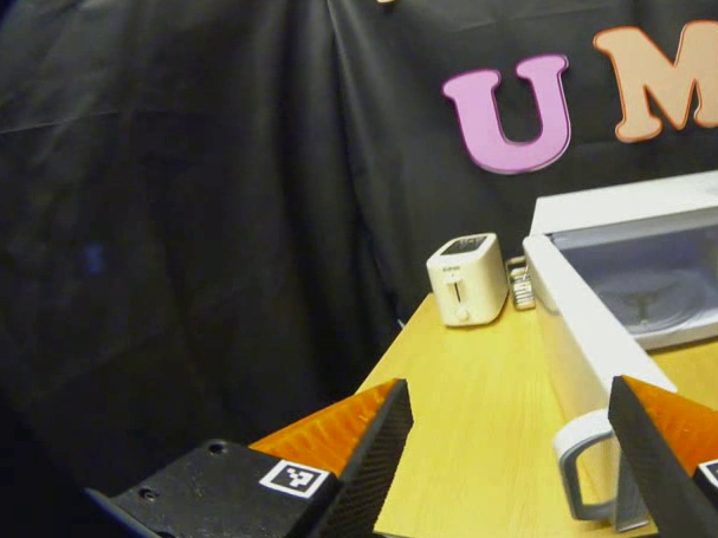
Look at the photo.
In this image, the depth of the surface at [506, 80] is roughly 28.0in.
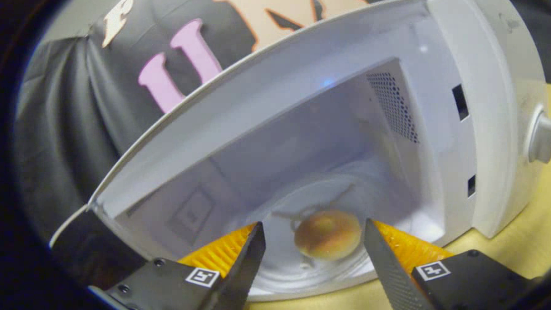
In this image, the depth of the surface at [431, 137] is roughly 3.4in.
